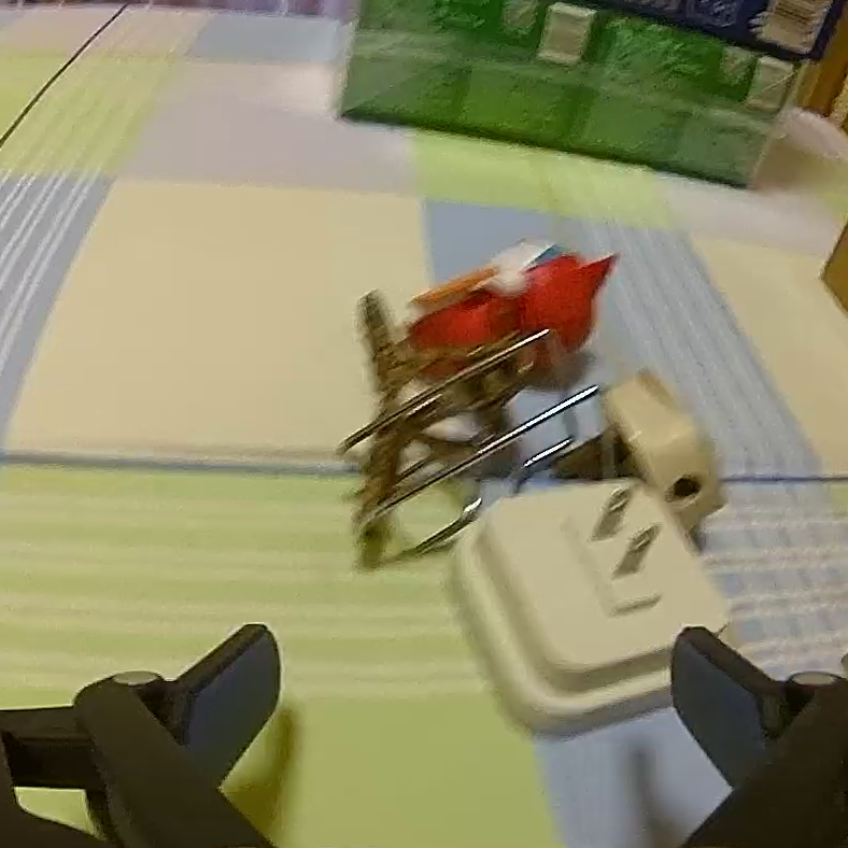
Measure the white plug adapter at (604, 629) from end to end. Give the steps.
Real size ≈ 6.4 cm
Edges: (548, 487), (636, 710)
Size in the image = √((636 - 548)² + (710 - 487)²) = 240 px
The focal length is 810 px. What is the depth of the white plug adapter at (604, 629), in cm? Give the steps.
Depth = focal length · real size / size in the image = 810 · 6.4 / 240 = 21.6 cm
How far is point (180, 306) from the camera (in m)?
0.28
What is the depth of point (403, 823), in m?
0.17
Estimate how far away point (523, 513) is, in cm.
21.0
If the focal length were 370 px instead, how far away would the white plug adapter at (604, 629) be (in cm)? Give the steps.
Depth = focal length · real size / size in the image = 370 · 6.4 / 240 = 9.9 cm
